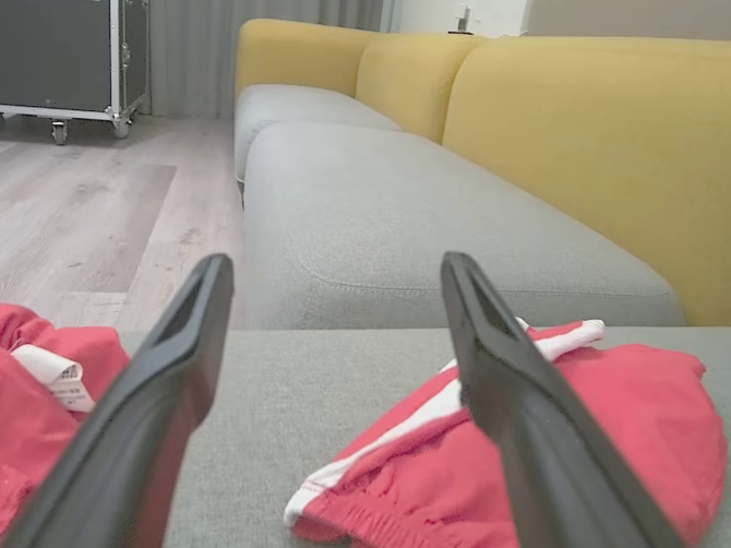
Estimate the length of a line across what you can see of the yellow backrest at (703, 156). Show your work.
Real span ≈ 43.1 cm
Edge pixels: (686, 313), (716, 41)
Span in the image = √((716 - 686)² + (313 - 41)²) = 274 px
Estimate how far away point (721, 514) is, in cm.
27.4
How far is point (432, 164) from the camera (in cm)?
118.5
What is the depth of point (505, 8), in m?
1.946
